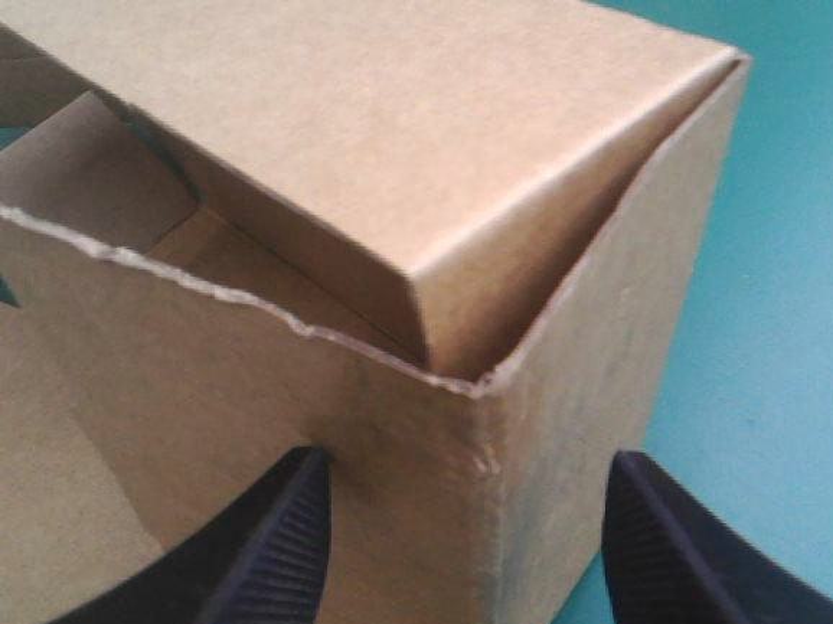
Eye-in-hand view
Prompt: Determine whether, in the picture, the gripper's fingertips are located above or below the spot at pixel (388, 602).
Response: above

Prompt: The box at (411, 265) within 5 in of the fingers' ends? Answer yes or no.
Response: yes

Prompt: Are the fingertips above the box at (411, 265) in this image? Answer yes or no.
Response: no

